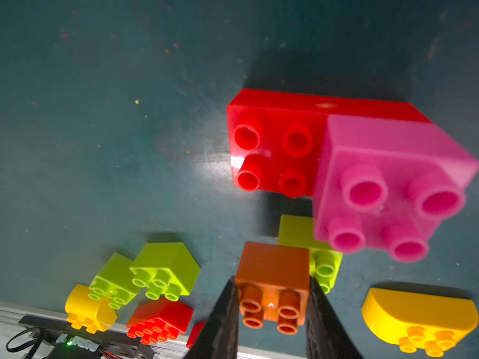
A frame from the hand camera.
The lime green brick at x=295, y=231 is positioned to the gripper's right.
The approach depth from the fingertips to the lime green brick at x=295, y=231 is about 0.017 meters.
